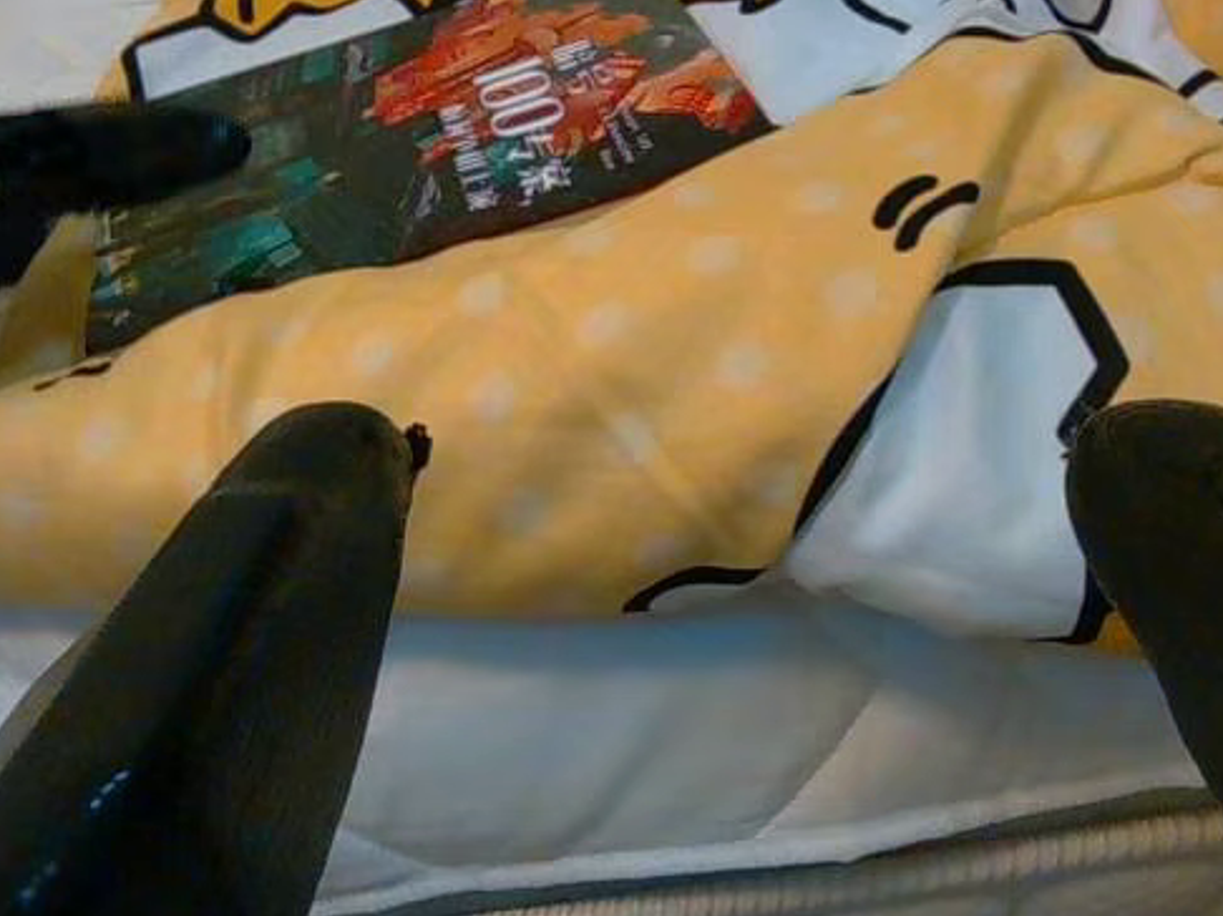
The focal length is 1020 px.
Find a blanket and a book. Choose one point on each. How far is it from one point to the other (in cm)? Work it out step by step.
Blanket: at (1158, 49), depth ≈ 28.9 cm
Book: at (491, 117), depth ≈ 31.6 cm
Difference across the image ≈ 19.5 cm
Depth difference = 31.6 - 28.9 = 2.7 cm
Distance = √(difference across the image² + depth difference²) = √(19.5² + 2.7²) = 19.7 cm
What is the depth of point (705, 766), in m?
0.244
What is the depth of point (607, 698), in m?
0.240
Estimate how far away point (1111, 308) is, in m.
0.215
